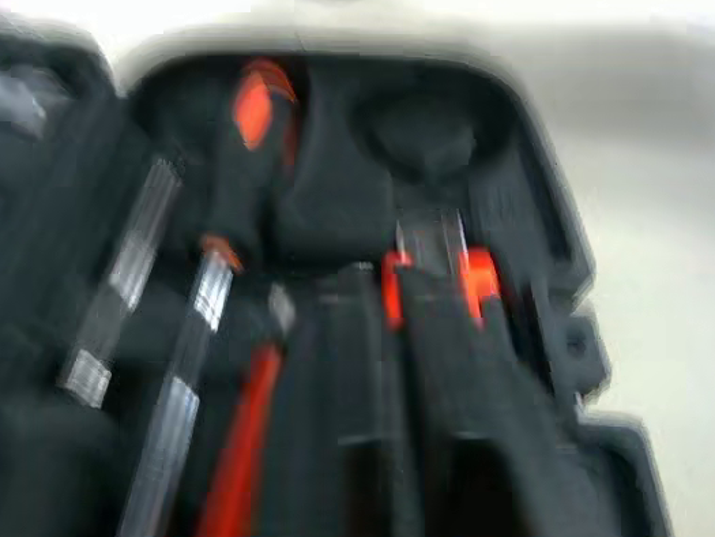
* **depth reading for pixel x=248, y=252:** 157 millimetres.
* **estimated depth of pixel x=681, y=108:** 228 millimetres.
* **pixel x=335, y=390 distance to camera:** 62 millimetres.
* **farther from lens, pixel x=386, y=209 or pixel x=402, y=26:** Pixel x=402, y=26.
